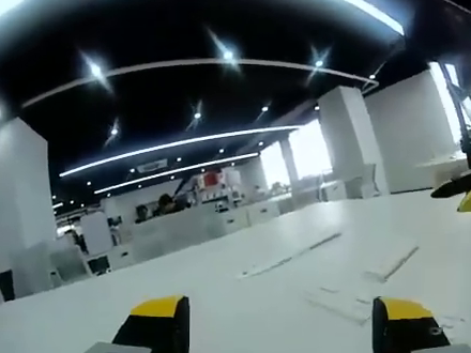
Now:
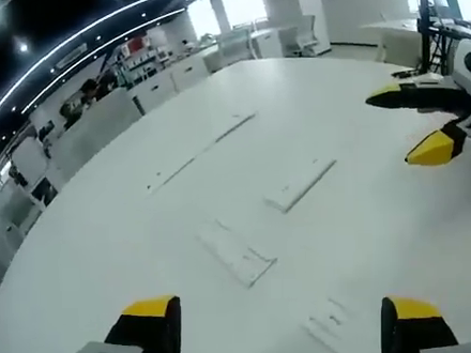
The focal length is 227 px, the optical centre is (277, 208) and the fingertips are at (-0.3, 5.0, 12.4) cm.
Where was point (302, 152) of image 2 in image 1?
[390, 247]
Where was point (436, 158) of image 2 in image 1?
out of view
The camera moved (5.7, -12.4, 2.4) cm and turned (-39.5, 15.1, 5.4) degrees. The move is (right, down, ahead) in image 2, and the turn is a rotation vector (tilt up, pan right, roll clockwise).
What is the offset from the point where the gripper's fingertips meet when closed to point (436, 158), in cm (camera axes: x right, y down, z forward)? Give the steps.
In image 1: out of view, so can't triangulate
Depth ≈ 16.0 cm
Right of the camera ≈ 13.9 cm
Down from the camera ≈ -4.3 cm
Offset = (right, down, depth) − fingertips = (13.9, -4.3, 16.0) − (-0.3, 5.0, 12.4) = (14.2, -9.3, 3.6) cm
Would the fingertips close on that exact spot? no
